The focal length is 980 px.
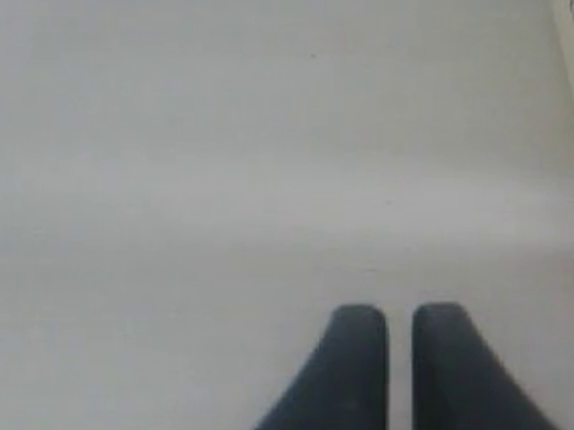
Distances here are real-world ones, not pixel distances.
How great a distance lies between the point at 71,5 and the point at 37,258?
0.932ft

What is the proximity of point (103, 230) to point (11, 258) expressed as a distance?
0.131 ft

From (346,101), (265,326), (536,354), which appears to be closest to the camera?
(536,354)

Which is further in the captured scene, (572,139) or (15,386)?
(572,139)

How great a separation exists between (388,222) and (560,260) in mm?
80

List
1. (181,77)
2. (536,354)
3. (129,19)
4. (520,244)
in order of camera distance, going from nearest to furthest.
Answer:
(536,354) < (520,244) < (181,77) < (129,19)

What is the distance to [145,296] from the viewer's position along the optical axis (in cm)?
42.2

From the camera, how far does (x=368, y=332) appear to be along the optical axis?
107mm

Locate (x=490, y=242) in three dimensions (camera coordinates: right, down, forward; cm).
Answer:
(8.9, 1.2, 42.7)

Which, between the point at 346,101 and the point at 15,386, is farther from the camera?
the point at 346,101

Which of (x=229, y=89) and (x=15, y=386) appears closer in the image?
(x=15, y=386)

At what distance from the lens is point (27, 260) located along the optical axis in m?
0.451

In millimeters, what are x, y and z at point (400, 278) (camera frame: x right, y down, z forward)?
(47, 27, 413)

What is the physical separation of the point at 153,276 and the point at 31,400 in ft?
0.248

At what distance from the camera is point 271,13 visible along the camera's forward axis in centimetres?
65.0

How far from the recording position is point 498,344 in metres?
0.376

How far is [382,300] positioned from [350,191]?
0.263 ft

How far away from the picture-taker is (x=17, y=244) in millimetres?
462

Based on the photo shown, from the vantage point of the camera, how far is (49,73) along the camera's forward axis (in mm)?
600

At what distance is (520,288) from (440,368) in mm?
314

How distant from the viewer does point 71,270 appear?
441 millimetres

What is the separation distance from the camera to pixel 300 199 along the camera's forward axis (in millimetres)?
469

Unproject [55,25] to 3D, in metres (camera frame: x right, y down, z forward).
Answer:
(-0.149, -0.123, 0.657)
